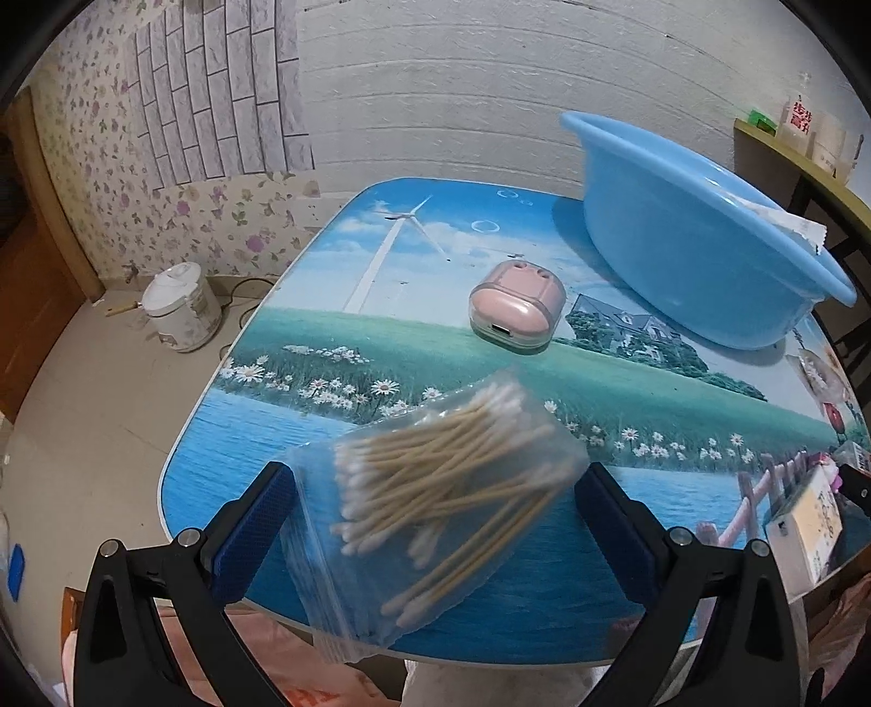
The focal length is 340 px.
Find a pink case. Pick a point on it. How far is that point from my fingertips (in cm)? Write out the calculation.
Where the fingertips would meet: pixel (434, 455), depth ≈ 13.1 cm
Pink case: pixel (515, 308), depth ≈ 14.0 cm
Forward = object depth - fingertip depth = 14.0 - 13.1 = 0.9 cm
Right of the fingertips ≈ 3.5 cm
Down from the fingertips ≈ -6.1 cm
Distance = √(forward² + right² + down²) = √(0.9² + 3.5² + (-6.1)²) = 7.1 cm
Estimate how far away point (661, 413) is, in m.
0.133
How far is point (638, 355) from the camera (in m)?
0.156
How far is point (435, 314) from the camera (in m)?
0.171
